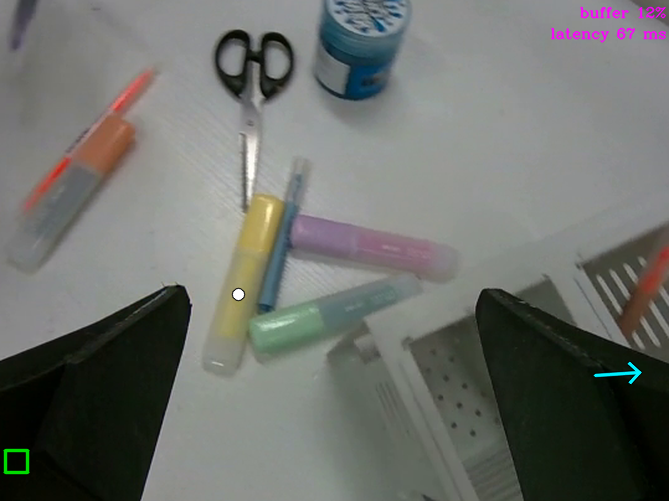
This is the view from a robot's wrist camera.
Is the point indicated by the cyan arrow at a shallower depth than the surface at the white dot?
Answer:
Yes
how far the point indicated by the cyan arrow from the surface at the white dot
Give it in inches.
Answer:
10.2 in
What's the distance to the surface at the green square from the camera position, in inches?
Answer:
2.9 in
